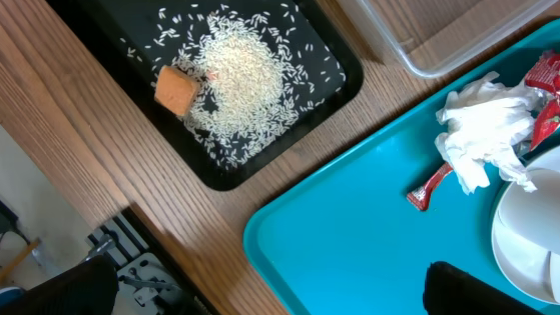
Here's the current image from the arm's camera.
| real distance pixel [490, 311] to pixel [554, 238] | 0.29 metres |
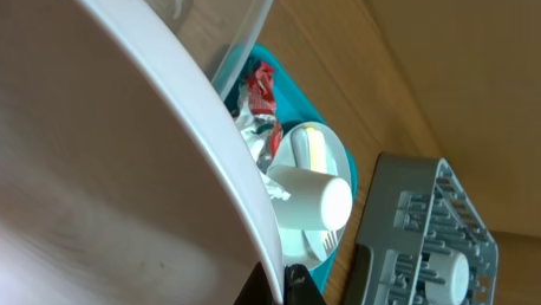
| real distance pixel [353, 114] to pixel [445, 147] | 0.39 metres |
